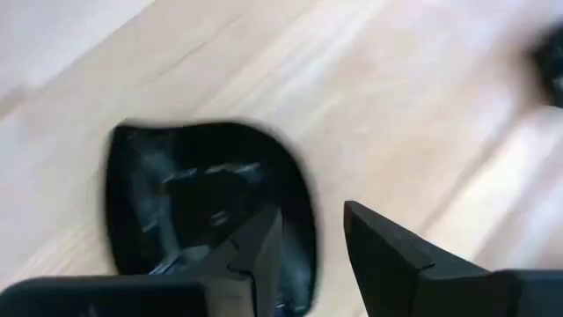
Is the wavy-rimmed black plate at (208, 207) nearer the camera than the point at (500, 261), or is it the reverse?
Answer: the wavy-rimmed black plate at (208, 207)
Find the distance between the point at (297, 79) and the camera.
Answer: 14.5 centimetres
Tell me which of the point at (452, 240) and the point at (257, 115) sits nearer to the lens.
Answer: the point at (257, 115)
